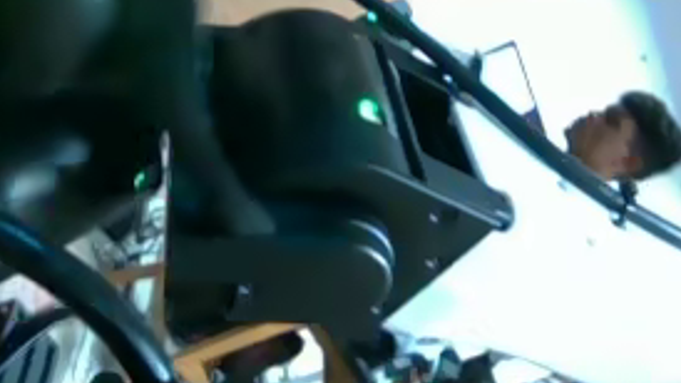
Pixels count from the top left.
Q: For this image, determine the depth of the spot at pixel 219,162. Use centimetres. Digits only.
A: 18.4
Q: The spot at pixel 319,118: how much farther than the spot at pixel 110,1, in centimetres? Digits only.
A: 4.0
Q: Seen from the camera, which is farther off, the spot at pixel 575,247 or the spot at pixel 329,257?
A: spot at pixel 575,247
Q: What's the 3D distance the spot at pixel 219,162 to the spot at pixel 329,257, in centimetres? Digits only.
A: 3.3
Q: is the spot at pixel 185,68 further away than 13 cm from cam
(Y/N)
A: Y
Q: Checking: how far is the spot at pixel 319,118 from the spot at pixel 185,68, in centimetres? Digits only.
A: 3.9
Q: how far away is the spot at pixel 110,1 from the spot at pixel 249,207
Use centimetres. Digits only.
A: 5.6
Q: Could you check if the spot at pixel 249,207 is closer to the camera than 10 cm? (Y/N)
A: N
